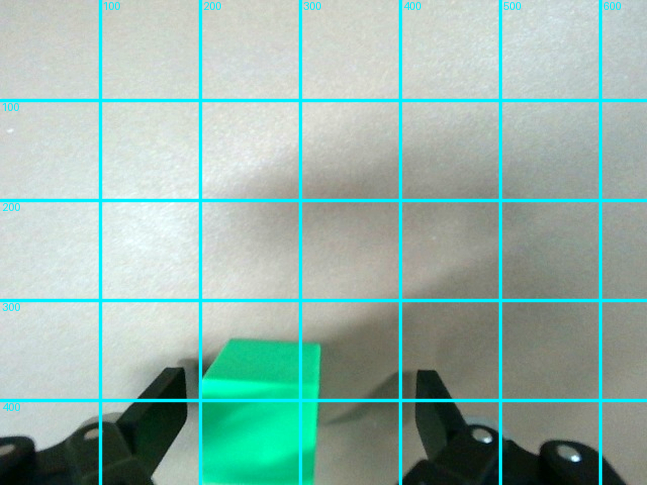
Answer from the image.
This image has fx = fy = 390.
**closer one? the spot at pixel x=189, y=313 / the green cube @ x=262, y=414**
Should be the green cube @ x=262, y=414.

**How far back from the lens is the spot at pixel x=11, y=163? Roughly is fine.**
It's about 14 centimeters away.

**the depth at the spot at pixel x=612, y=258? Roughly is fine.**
Depth: 14 centimeters.

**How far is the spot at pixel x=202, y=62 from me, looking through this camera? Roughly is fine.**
Approximately 14 centimeters.

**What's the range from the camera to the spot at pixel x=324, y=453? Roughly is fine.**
15 centimeters, roughly.

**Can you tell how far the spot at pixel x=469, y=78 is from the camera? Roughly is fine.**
It's 14 centimeters away.

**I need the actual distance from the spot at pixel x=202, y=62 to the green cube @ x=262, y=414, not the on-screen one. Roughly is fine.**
Close to 12 centimeters.

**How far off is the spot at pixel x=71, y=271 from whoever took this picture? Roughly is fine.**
15 centimeters or so.

